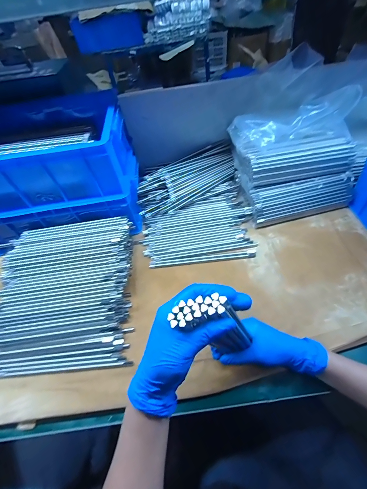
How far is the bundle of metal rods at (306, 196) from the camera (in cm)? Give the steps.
Edges: (251, 209), (353, 188)
Actual size ≈ 24.7 cm
Size in pixels = √((353 − 251)² + (209 − 188)²) = 104 px
Focal length ≈ 240 px
Depth = focal length × actual size ÷ size in pixels = 240 × 24.7 ÷ 104 = 57.0 cm
